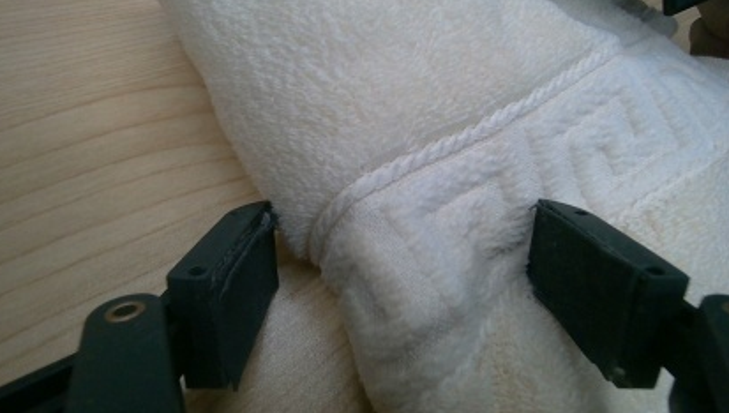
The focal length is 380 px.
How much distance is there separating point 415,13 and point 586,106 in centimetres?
5.6

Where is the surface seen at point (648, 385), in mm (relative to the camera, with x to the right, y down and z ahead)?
(52, 33, 70)

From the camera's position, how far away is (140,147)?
115 millimetres

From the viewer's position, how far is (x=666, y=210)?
0.100 meters

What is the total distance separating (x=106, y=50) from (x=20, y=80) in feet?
0.088

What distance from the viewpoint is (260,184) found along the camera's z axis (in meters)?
0.092

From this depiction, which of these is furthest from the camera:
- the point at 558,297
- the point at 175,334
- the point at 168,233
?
the point at 168,233

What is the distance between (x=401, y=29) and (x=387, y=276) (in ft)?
0.207

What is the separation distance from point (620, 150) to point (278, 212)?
0.310 ft

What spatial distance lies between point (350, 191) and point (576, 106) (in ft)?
0.237

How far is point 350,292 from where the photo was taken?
0.082 metres

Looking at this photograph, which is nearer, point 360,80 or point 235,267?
point 235,267

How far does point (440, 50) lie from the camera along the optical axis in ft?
0.327

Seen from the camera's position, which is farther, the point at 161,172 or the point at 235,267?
the point at 161,172

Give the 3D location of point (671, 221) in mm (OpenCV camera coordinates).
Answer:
(80, 4, 99)

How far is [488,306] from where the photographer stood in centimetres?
8.7

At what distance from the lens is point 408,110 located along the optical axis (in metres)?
0.092

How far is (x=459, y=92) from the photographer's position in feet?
0.319

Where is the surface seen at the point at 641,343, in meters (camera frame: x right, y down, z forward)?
(0.049, 0.024, 0.067)

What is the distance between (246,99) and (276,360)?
6.4cm

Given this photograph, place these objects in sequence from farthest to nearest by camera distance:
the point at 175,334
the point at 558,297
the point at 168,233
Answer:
the point at 168,233 → the point at 558,297 → the point at 175,334

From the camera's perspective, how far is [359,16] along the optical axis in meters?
0.095
